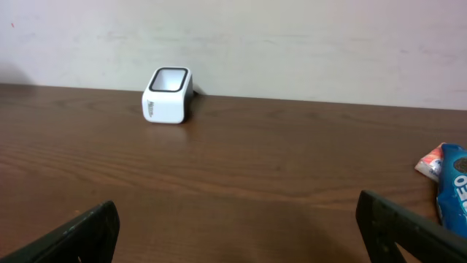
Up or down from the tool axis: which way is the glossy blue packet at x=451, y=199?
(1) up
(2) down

2

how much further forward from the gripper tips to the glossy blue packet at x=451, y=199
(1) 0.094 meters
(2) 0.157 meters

2

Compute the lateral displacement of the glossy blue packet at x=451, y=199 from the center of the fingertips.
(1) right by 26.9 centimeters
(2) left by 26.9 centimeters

1

